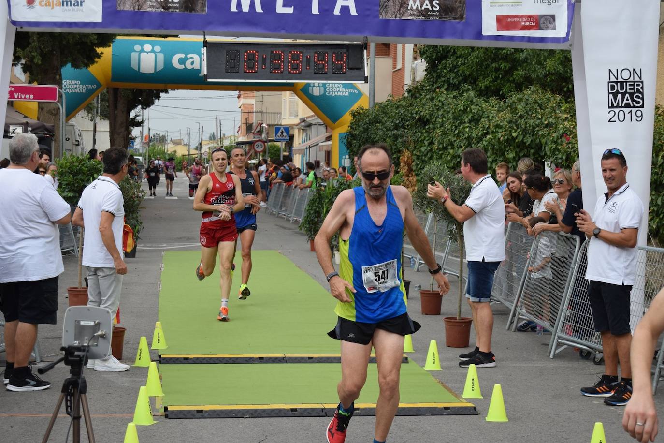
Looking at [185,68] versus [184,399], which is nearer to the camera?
[184,399]

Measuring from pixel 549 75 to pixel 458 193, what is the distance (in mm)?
14460

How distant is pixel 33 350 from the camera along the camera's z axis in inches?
318

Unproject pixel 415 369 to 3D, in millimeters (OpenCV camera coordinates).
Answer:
(783, 1378, 8148)

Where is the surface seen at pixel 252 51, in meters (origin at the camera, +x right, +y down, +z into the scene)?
(-0.96, -2.06, 10.62)

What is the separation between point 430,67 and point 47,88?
521 inches

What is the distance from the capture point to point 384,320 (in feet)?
17.3

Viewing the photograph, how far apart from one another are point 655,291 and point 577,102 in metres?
2.31

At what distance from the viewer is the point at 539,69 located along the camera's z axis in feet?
74.1

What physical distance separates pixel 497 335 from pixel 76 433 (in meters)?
6.61

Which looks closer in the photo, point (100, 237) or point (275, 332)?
point (100, 237)

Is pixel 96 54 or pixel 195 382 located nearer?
pixel 195 382

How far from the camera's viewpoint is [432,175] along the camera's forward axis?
10.1 meters

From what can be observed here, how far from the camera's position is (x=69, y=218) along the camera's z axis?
23.5ft

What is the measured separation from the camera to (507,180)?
11430 millimetres

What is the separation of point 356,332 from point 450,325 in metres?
4.12

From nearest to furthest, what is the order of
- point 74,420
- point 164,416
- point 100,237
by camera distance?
point 74,420 < point 164,416 < point 100,237

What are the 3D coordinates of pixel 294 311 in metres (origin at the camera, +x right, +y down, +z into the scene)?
(-0.50, 1.18, 11.42)

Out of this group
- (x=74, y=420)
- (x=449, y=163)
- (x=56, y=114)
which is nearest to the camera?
(x=74, y=420)

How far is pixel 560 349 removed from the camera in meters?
8.91

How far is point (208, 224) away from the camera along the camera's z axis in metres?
10.5

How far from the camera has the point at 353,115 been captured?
2903 cm

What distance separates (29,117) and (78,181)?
12647 mm
